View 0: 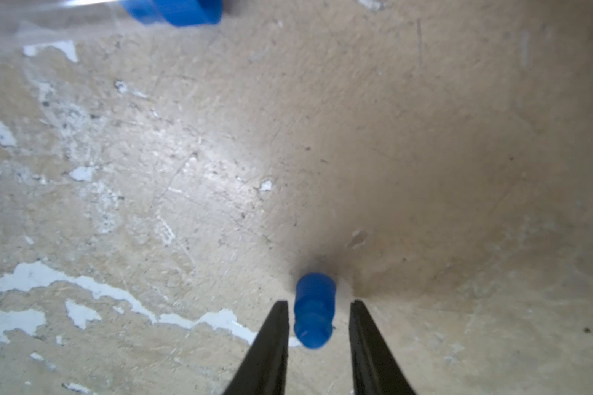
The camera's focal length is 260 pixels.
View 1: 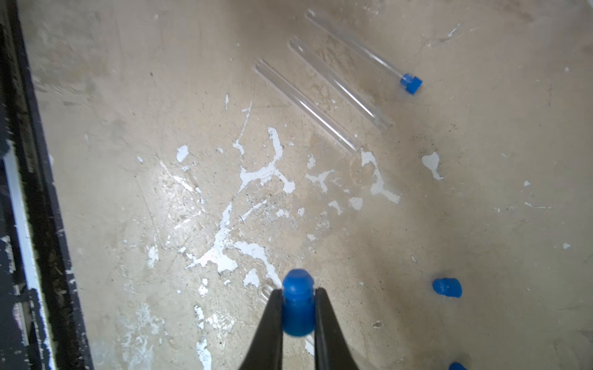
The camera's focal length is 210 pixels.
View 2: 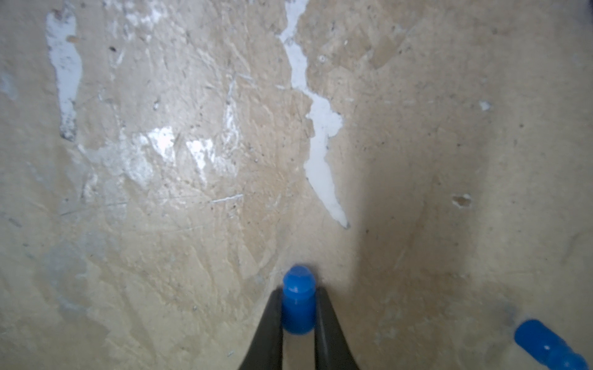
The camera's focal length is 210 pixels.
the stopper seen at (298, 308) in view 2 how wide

1.4 cm

